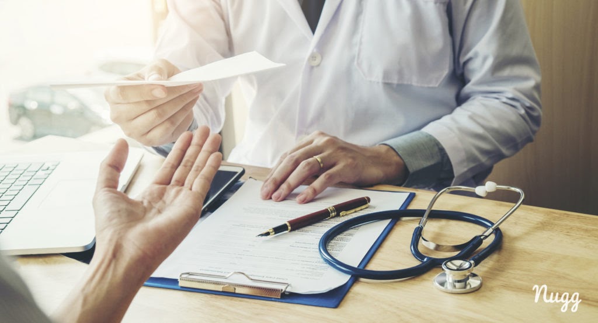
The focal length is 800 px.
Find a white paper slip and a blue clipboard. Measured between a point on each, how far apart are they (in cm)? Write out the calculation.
White paper slip: at (191, 74), depth ≈ 107.7 cm
Blue clipboard: at (294, 298), depth ≈ 85.2 cm
Difference in the image plane ≈ 29.8 cm
Depth difference = 107.7 - 85.2 = 22.5 cm
Distance = √(difference in the image plane² + depth difference²) = √(29.8² + 22.5²) = 37.3 cm
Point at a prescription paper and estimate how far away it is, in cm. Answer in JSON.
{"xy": [281, 249], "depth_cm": 94.6}
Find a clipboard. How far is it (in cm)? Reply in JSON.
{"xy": [260, 285], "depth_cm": 86.2}
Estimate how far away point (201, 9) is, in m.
1.48
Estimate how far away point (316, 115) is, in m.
1.41
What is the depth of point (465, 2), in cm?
132.0
